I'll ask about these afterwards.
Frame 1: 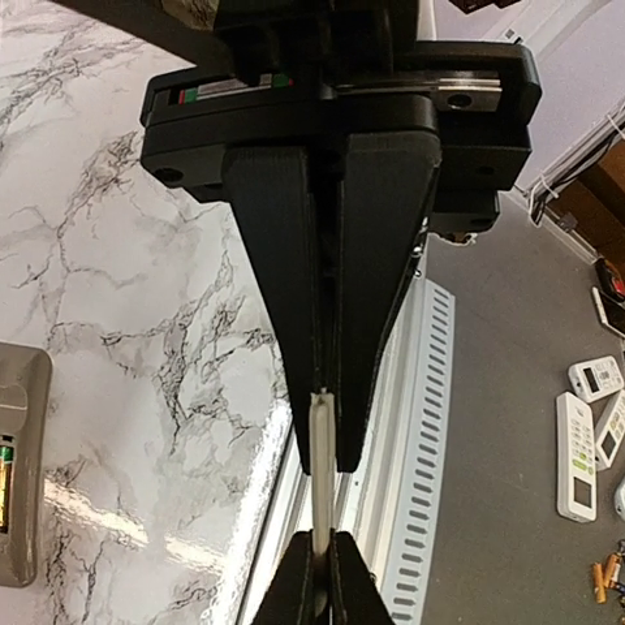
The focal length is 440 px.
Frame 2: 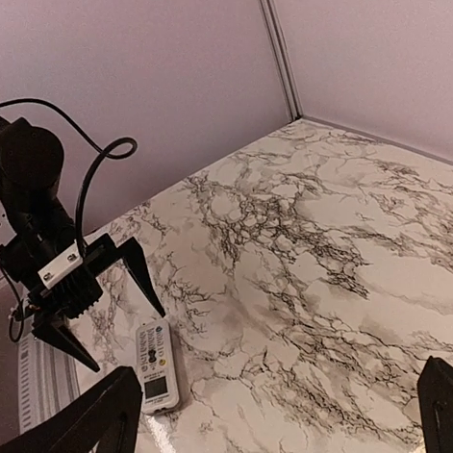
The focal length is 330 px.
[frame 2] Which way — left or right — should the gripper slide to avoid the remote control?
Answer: Right.
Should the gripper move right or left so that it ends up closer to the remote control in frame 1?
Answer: Right.
